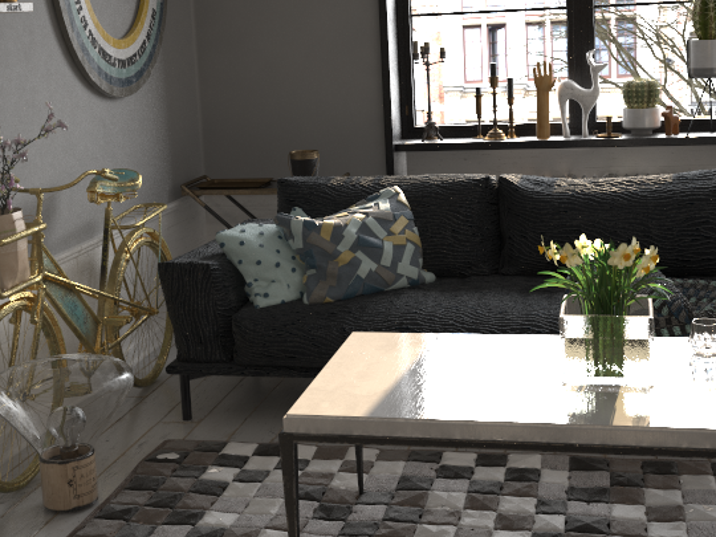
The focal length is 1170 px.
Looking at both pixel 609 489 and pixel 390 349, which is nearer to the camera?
pixel 390 349

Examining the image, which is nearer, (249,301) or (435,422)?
(435,422)

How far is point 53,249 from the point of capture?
432 cm

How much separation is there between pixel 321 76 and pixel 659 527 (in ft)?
9.87

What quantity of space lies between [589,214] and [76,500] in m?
2.06

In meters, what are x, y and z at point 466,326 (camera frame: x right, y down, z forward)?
(0.36, 0.19, 3.98)

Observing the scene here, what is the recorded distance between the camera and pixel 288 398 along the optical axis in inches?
176

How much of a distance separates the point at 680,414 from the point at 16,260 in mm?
2004

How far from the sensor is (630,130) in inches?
217

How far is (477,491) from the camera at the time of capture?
351cm

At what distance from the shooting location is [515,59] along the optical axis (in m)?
35.7

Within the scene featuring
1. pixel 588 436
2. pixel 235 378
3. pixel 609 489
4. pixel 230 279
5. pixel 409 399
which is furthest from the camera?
pixel 235 378

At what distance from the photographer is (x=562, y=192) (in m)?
4.38

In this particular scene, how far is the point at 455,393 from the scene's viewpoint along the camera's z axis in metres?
2.87

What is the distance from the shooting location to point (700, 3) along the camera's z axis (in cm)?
512

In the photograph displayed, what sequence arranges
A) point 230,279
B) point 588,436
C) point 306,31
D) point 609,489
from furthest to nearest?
point 306,31 → point 230,279 → point 609,489 → point 588,436

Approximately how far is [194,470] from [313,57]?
246 cm

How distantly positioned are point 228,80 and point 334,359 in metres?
2.83

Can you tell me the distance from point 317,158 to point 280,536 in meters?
2.41

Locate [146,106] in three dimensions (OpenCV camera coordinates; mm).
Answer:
(-937, -715, 5137)

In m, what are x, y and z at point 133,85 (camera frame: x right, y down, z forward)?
(-0.95, -0.77, 4.90)

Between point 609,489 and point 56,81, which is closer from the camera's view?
point 609,489

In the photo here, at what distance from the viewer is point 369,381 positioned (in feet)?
9.81
